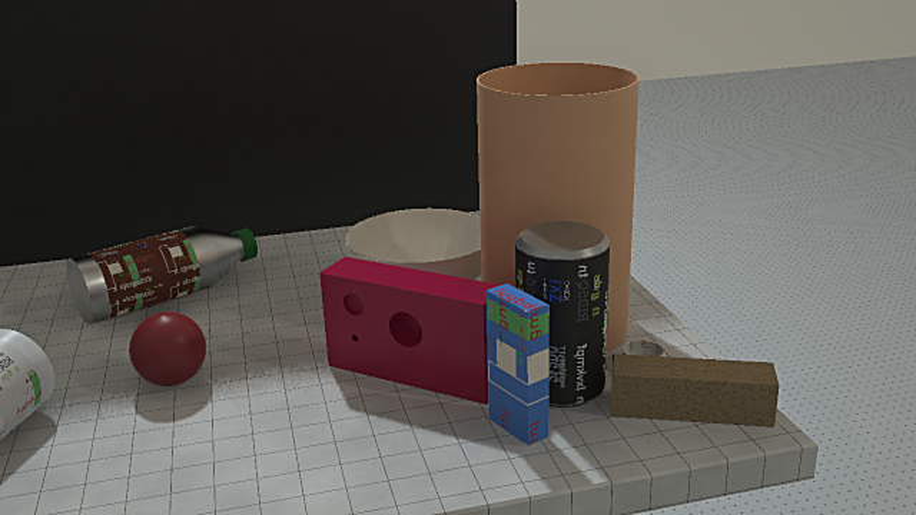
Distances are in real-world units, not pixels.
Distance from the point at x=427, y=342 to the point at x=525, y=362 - 104 millimetres
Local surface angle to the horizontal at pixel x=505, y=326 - 90°
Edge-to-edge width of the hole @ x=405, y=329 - 29 millimetres
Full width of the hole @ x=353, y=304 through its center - 18 millimetres
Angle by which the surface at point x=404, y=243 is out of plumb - 36°
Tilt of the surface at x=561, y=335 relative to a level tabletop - 90°
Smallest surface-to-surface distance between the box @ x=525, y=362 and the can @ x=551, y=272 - 18 millimetres
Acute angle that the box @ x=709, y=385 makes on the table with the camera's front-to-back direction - 79°
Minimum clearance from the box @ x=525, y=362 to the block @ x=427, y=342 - 17 millimetres
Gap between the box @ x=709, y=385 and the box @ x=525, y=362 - 52 millimetres
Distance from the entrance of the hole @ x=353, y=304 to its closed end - 5 millimetres
